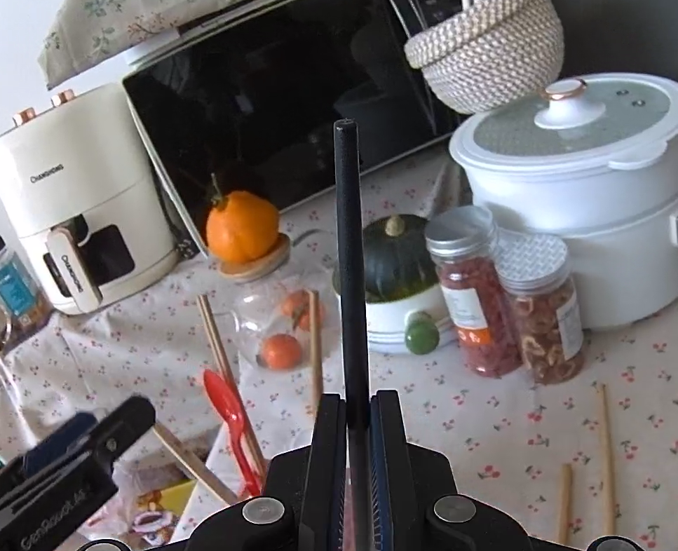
How far away does the surface at 219,458 sit from the point where this was shot in mm? A rough figure will do. Reply in plain English.
Close to 498 mm.
From this vantage point, how far off is the surface at 241,541 in mm? A rough figure will do. Reply in plain English.
Somewhere near 72 mm.
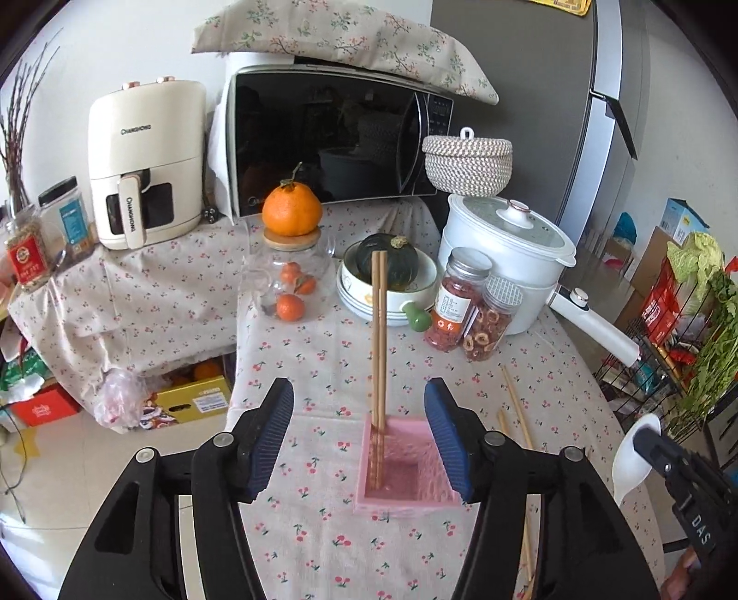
How far away does the surface at 416,420 sit from the point where this was shot in mm? A rough figure will do. Reply in plain English.
Close to 217 mm.
From this vantage point, how far off is the surface at 443,324 in mm? A rough figure will do. Reply in plain English.
Somewhere near 386 mm.
